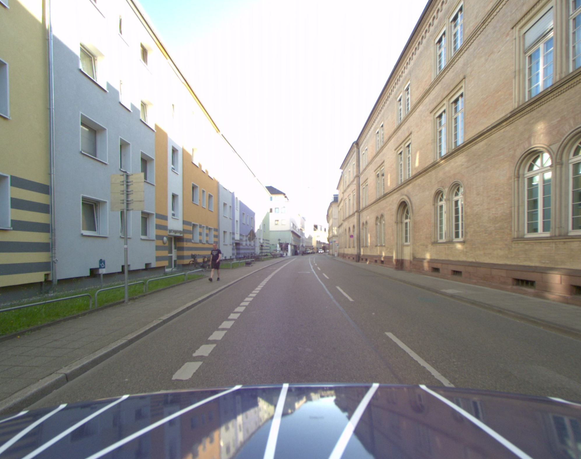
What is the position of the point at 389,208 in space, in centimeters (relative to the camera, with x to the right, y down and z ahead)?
(781, -158, 2140)

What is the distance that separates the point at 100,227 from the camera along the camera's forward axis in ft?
33.0

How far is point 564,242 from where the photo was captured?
713 cm

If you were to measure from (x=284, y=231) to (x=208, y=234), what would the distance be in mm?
45205

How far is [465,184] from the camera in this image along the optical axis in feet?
38.1

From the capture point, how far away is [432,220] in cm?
1433

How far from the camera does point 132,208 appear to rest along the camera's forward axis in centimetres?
700

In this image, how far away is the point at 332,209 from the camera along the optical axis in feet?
231

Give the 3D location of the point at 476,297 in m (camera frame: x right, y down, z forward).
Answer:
(6.08, 2.24, 8.64)

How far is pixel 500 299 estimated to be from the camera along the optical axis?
8283mm

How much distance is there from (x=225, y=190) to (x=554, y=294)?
23929 mm

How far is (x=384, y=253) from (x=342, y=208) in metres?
24.7

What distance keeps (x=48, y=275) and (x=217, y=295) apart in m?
4.90

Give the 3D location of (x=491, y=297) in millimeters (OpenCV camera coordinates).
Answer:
(6565, 2239, 8639)

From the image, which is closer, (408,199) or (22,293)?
(22,293)

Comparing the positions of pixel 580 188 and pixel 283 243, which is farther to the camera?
pixel 283 243

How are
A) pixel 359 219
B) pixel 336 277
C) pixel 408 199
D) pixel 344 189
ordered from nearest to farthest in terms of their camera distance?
1. pixel 336 277
2. pixel 408 199
3. pixel 359 219
4. pixel 344 189

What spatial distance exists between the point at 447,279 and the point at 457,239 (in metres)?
1.98

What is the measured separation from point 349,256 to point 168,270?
84.2 ft

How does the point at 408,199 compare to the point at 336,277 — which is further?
the point at 408,199

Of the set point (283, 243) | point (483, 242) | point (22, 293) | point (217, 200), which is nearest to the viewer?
point (22, 293)

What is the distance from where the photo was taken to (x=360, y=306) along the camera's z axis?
24.6 feet

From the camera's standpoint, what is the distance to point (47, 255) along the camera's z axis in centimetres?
761
